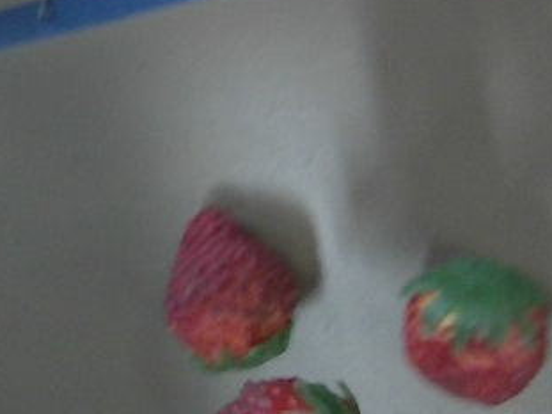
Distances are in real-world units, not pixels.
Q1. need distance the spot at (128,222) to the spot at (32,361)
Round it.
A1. Approx. 6 cm.

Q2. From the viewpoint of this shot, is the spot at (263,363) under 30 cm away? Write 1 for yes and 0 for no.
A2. 1

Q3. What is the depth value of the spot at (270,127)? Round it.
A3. Approx. 20 cm.

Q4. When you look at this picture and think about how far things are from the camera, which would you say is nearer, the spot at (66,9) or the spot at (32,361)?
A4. The spot at (66,9).

